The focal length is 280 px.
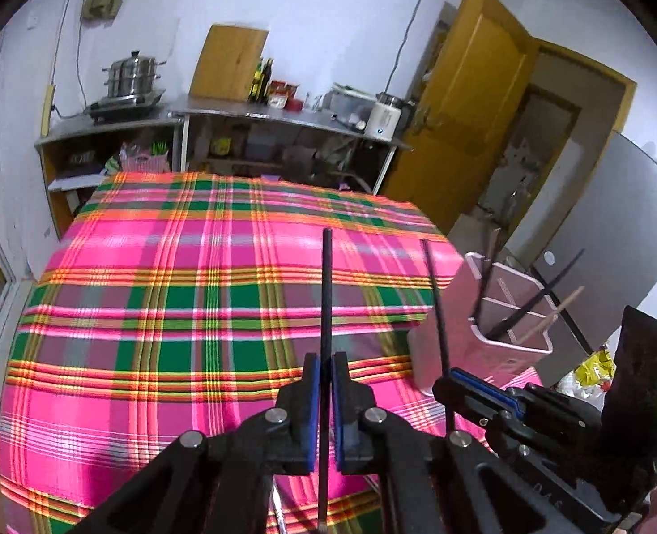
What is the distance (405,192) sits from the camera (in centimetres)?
163.7

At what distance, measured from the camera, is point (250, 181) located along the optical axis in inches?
20.77

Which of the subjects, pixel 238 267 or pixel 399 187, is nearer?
pixel 238 267

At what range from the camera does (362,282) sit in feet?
1.267

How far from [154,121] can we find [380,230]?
95.2cm

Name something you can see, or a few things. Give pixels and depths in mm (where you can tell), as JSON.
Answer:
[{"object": "black chopstick", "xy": [326, 295]}, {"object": "yellow door", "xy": [467, 116], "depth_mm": 1345}, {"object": "pink utensil holder", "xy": [484, 335]}, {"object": "steamer pot", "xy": [133, 76]}, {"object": "metal counter", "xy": [283, 114], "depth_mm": 1119}]

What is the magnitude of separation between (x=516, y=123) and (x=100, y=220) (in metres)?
3.768

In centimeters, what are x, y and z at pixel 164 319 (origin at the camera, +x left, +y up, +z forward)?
(17.3, -5.3, 25.0)

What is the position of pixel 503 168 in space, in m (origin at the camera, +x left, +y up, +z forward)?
(-2.246, 1.322, 2.881)

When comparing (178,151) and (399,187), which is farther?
(399,187)

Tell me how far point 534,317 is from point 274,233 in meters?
0.377

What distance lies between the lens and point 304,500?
16.5cm

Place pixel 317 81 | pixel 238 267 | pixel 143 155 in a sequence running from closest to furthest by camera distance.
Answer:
pixel 238 267 < pixel 143 155 < pixel 317 81

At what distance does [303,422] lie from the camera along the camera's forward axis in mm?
72

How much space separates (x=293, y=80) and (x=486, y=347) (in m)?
1.559

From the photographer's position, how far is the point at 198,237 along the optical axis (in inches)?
14.04

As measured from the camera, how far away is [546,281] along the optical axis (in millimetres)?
888

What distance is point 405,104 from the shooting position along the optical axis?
1.145m
